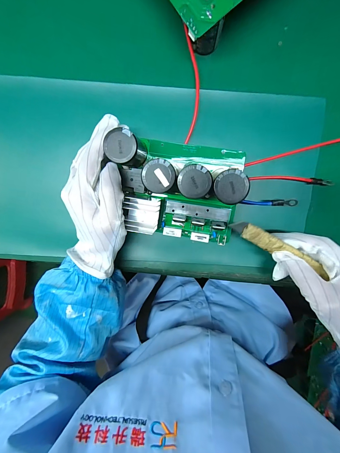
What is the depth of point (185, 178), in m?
0.218
